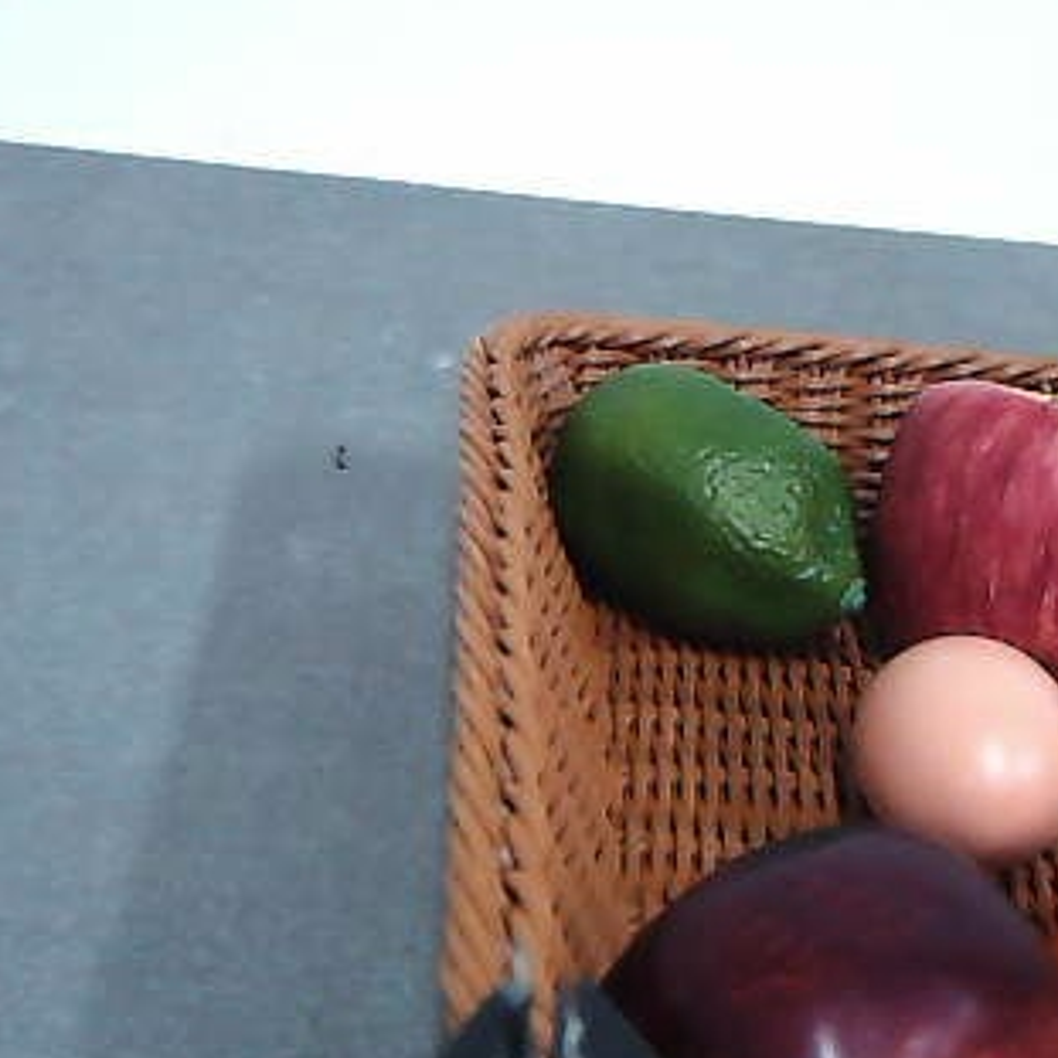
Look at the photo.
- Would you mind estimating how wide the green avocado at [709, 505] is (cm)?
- 5.8 cm
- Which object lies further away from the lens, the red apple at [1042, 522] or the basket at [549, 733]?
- The red apple
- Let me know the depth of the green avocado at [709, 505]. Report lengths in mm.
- 347 mm
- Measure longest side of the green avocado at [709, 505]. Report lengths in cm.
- 8.2 cm
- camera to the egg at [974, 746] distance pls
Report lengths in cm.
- 28.7 cm
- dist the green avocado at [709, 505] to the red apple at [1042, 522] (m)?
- 0.072 m
